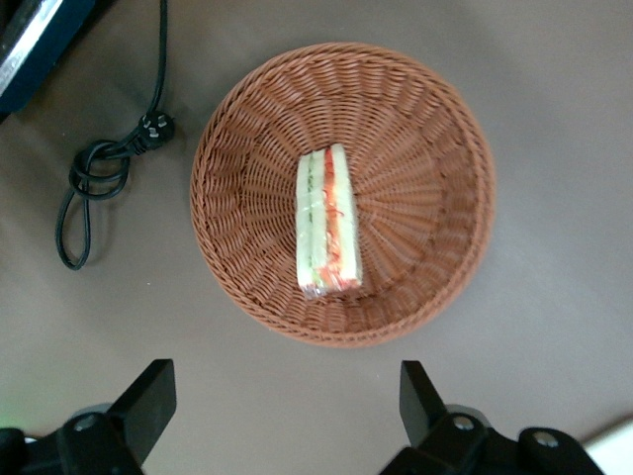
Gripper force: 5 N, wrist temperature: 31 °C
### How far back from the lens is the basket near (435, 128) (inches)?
Relative to the camera, the basket near (435, 128) sits at a depth of 14.6 inches.

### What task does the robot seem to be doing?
It seems to be putting a sandwich into a basket or picking it out.

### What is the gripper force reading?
The gripper force reading is 5 N.

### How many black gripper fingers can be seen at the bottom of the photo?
Two

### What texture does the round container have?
Woven wicker

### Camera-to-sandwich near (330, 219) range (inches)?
The camera sees the sandwich near (330, 219) at a depth of 13.2 inches.

